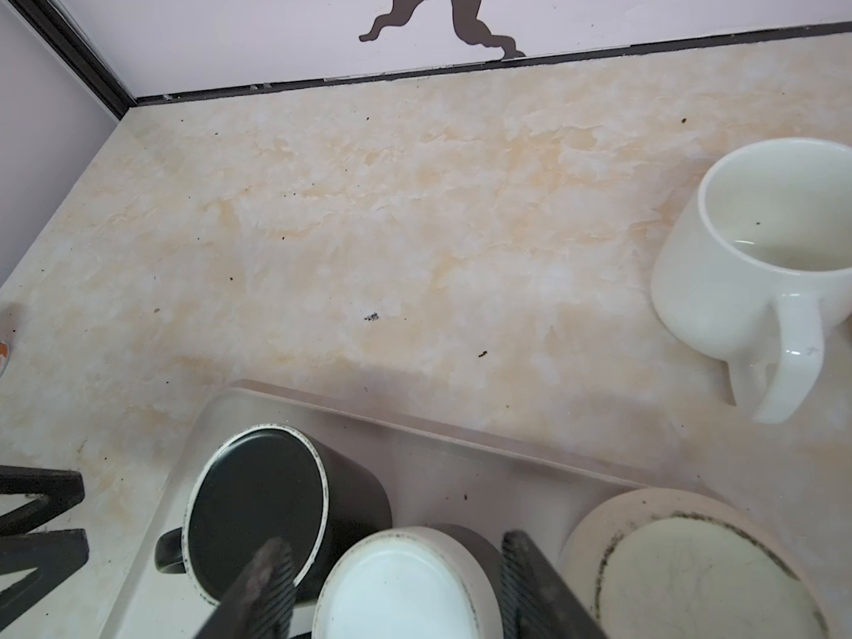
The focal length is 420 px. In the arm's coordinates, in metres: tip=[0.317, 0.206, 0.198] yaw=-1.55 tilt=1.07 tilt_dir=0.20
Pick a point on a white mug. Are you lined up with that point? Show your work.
White mug: pixel (795, 223)
Going straight down, the gripper lands at: (454, 575)
Error right in the picture: about 0.213 m
Error up in the picture: about 0.172 m
Picture right, in the arm's axes = (cos(yaw), sin(yaw)) = (cos(-1.55), sin(-1.55)) = (0.021, -1.000)
Picture up, in the arm's axes = (-sin(yaw), cos(yaw)) = (1.000, 0.021)
Move = error right * picture right + error up * picture up = 0.213 * (0.021, -1.000) + 0.172 * (1.000, 0.021) = (0.176, -0.209) m
Target = tip + move = (0.317, 0.206) + (0.176, -0.209) = (0.493, -0.003) m
Distance to move = sqrt(0.176^2 + (-0.209)^2) = 0.273 m
Lined up (within 0.02 m)? 0.273 >= 0.02, so no
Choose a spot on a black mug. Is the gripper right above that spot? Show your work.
Black mug: pixel (276, 485)
Going straight down, the gripper lands at: (454, 575)
Error right in the picture: about -0.086 m
Error up in the picture: about 0.038 m
Picture right, in the arm's axes = (cos(yaw), sin(yaw)) = (cos(-1.55), sin(-1.55)) = (0.021, -1.000)
Picture up, in the arm's axes = (-sin(yaw), cos(yaw)) = (1.000, 0.021)
Move = error right * picture right + error up * picture up = -0.086 * (0.021, -1.000) + 0.038 * (1.000, 0.021) = (0.036, 0.087) m
Target = tip + move = (0.317, 0.206) + (0.036, 0.087) = (0.353, 0.293) m
Distance to move = sqrt(0.036^2 + 0.087^2) = 0.094 m
Lined up (within 0.02 m)? 0.094 >= 0.02, so no
